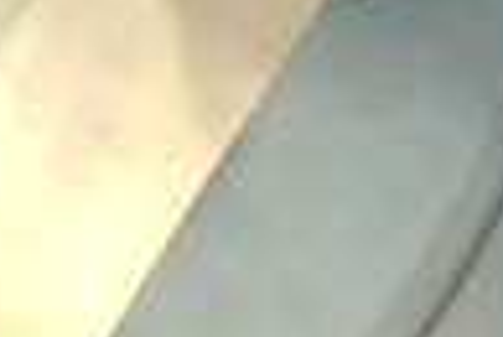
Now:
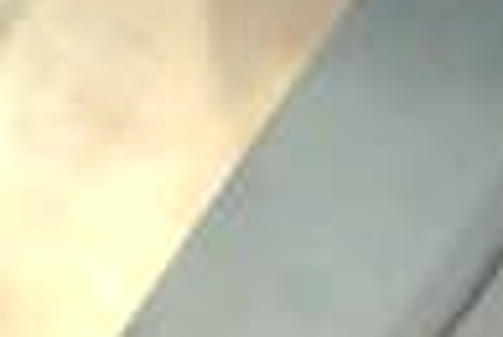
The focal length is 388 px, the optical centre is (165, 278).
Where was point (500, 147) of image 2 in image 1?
[469, 147]
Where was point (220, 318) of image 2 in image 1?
[207, 330]
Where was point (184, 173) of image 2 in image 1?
[163, 181]
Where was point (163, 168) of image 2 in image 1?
[143, 177]
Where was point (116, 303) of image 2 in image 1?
[103, 309]
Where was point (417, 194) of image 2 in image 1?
[392, 198]
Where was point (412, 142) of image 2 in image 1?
[384, 149]
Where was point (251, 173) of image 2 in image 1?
[231, 188]
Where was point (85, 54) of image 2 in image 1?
[67, 71]
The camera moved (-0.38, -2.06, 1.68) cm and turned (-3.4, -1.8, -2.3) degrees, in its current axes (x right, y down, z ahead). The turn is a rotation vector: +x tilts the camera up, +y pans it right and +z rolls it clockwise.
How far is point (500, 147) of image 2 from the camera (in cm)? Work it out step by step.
Match in image 1: (469, 147)
Lens distortion: too large to triangulate
Depth ≈ 54.1 cm
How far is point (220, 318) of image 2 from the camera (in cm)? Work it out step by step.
Match in image 1: (207, 330)
Lens distortion: small
With the camera's turn undone = (207, 330) rotated by (3.4, 1.8, 2.3) degrees = (217, 309)
Parallax in y = 309 - 318 = -9 px, too small to triangulate
Depth ≈ 92.0 cm
